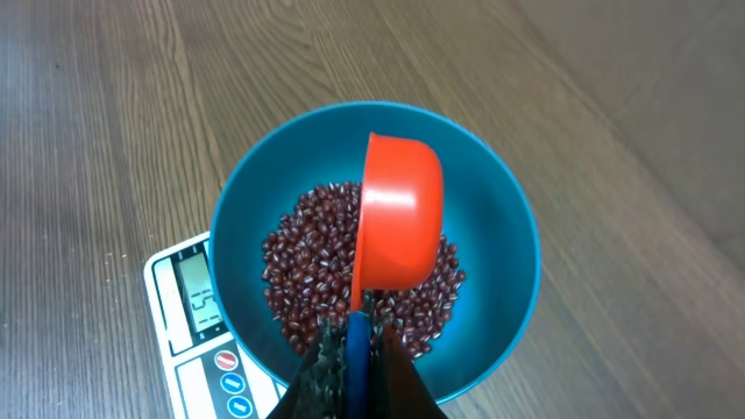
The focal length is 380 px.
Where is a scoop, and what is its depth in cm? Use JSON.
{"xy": [399, 227], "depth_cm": 12.9}
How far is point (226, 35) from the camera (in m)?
0.39
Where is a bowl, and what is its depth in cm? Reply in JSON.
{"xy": [309, 155], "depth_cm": 24.3}
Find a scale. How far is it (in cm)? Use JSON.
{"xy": [221, 388], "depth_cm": 22.9}
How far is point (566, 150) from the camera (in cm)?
35.6
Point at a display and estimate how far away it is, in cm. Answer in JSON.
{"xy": [192, 267], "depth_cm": 26.1}
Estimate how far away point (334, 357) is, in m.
0.07
